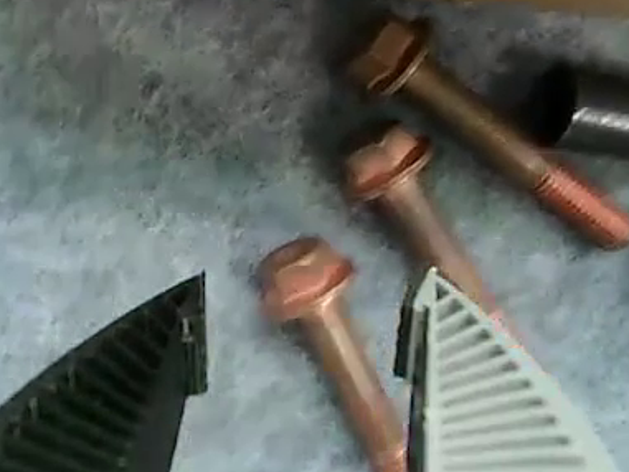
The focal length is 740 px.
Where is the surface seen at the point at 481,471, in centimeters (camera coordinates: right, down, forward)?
(1.9, 2.7, 8.9)

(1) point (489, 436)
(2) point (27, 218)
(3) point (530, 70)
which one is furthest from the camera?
(3) point (530, 70)

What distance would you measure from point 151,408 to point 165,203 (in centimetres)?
5.5

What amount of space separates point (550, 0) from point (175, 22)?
0.239ft

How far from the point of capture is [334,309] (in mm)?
142

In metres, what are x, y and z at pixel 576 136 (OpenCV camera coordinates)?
(0.051, -0.020, 0.151)

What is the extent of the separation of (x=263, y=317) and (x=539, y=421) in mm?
68

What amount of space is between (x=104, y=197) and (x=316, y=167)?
0.04 meters

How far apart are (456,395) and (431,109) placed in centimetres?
6.6

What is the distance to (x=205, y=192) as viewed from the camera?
0.15 metres

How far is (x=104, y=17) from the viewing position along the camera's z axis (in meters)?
0.14

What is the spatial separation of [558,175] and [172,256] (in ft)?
0.26

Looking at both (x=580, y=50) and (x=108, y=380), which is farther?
(x=580, y=50)

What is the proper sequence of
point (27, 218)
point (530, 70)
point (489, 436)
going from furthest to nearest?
1. point (530, 70)
2. point (27, 218)
3. point (489, 436)

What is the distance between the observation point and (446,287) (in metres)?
0.12

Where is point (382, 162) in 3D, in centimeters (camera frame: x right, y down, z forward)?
(1.3, -1.4, 14.1)

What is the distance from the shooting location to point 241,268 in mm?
151

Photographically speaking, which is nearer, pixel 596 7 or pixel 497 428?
pixel 497 428

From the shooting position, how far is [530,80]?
6.34 inches

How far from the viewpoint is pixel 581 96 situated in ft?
0.49

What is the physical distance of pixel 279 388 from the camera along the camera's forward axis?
156 mm

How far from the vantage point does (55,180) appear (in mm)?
139

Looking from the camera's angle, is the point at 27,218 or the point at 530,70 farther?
the point at 530,70
